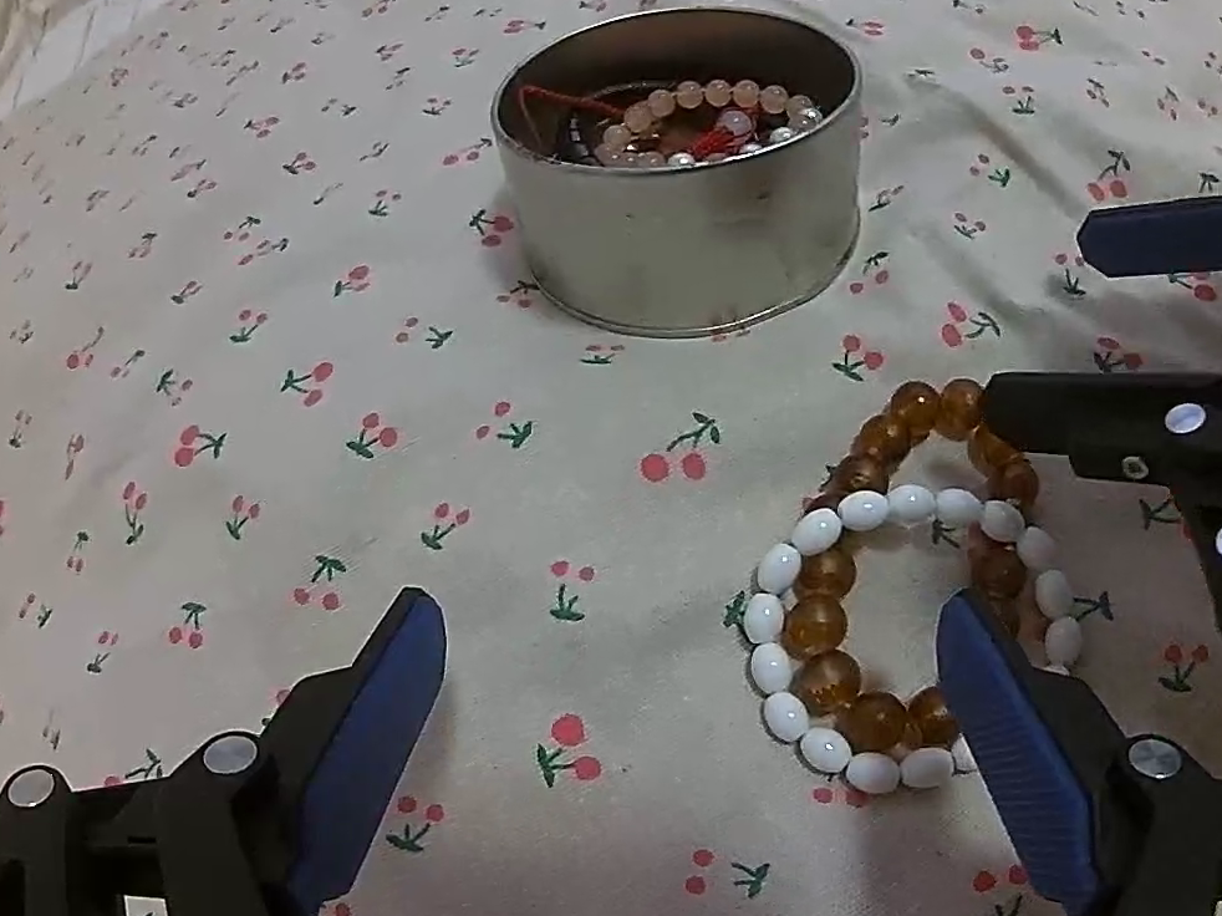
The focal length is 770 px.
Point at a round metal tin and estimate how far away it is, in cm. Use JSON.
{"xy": [678, 198], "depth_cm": 16.1}
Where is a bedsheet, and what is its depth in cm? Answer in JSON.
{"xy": [194, 361], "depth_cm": 19.5}
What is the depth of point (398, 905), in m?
0.115
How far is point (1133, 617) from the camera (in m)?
0.135
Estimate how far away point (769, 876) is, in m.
0.114
